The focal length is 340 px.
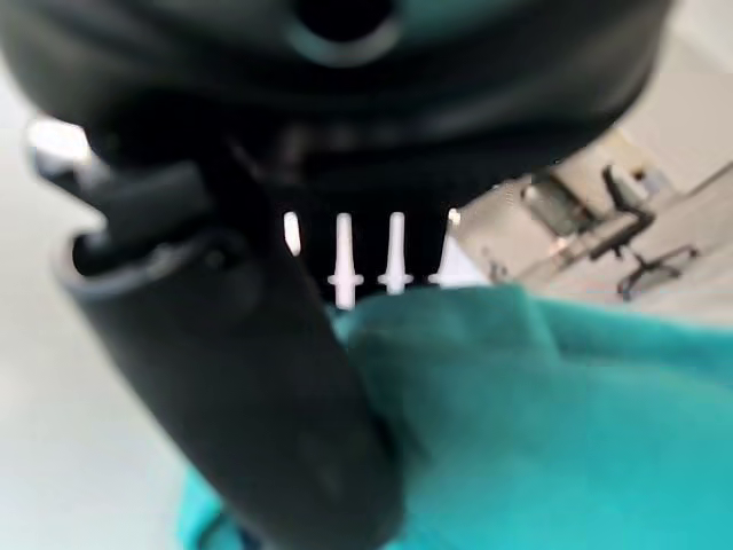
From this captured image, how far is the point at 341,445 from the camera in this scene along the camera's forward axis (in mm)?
78

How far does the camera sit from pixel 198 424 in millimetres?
69

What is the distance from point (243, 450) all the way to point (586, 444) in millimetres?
73

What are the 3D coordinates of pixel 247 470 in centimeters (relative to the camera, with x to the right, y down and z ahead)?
(-2.5, 4.0, 7.5)

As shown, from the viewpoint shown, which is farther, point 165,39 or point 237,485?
point 237,485

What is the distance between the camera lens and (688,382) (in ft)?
0.252

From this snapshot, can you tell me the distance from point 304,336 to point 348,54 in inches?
1.87

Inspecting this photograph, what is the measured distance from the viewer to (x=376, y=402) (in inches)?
3.54

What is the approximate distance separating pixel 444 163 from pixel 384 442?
0.219ft

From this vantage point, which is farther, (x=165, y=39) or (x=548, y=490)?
(x=548, y=490)

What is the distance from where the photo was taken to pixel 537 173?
2.58 inches

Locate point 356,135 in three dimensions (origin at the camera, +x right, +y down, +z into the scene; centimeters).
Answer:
(-0.2, -2.5, 5.8)

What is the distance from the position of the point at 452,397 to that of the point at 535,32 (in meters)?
0.071

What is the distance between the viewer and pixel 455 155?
0.203 feet

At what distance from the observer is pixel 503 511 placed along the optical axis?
7.7 cm

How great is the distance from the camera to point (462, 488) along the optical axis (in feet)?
0.265
